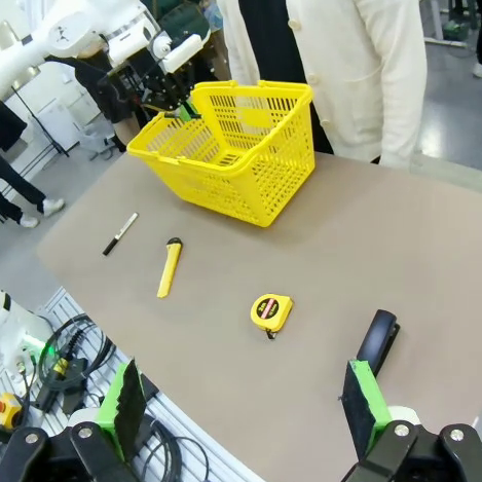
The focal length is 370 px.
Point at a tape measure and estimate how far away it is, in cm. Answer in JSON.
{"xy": [269, 313], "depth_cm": 58.1}
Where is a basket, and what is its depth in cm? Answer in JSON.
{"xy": [244, 126], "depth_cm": 82.8}
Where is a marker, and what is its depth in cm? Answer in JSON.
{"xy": [118, 236], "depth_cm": 100.4}
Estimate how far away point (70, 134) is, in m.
3.81
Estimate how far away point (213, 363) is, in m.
0.64
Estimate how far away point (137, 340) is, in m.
0.75
